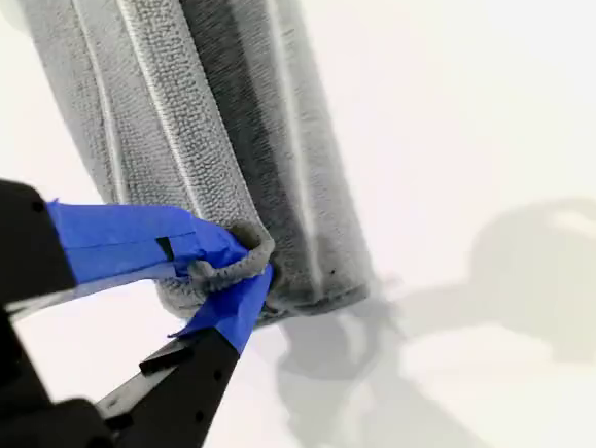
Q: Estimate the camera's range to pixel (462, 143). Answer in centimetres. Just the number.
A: 17
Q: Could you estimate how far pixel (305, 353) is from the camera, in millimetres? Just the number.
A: 225
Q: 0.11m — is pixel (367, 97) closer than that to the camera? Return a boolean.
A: False
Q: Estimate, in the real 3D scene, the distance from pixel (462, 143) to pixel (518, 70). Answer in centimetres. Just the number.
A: 3
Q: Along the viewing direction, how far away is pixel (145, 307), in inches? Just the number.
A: 10
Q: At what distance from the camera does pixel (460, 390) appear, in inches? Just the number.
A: 8
